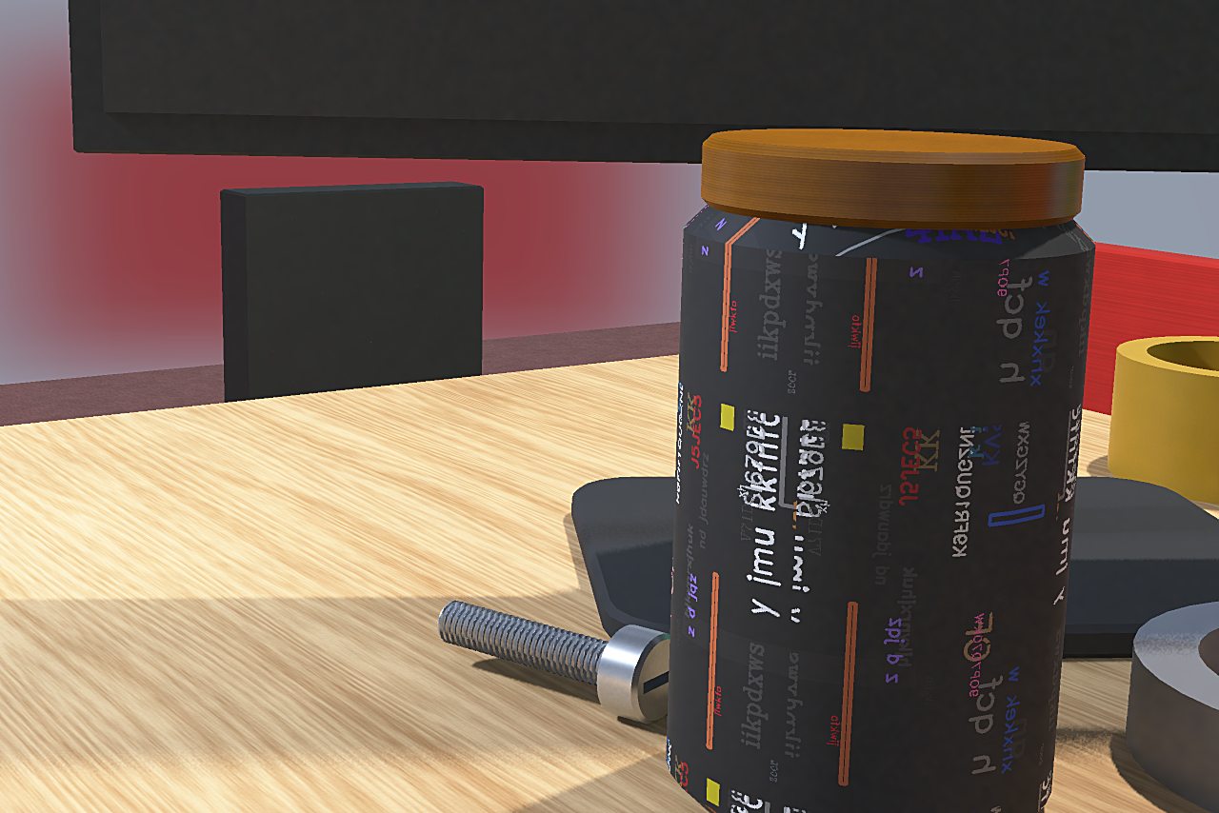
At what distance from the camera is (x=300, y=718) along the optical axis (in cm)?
44.2

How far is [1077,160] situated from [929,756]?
0.407 ft

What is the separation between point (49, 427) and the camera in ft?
2.444

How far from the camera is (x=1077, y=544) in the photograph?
22.65 inches

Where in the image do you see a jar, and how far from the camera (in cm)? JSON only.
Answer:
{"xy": [876, 470], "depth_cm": 35.0}

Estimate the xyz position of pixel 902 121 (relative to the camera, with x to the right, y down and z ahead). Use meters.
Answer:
(0.089, -0.086, 0.542)

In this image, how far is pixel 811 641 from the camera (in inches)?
14.19

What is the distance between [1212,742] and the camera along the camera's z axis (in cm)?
39.9

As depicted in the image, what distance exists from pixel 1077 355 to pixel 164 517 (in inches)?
14.03

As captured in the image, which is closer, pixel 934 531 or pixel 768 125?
pixel 934 531

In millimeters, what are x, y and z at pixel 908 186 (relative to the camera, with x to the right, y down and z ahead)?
(57, -42, 342)

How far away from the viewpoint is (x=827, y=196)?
0.346 meters

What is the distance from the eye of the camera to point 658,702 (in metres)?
0.443

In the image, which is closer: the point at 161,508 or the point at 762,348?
the point at 762,348

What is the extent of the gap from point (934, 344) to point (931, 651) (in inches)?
2.46

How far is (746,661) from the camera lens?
37.0 centimetres

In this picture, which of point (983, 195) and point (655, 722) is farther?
point (655, 722)

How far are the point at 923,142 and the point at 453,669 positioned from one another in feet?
0.641
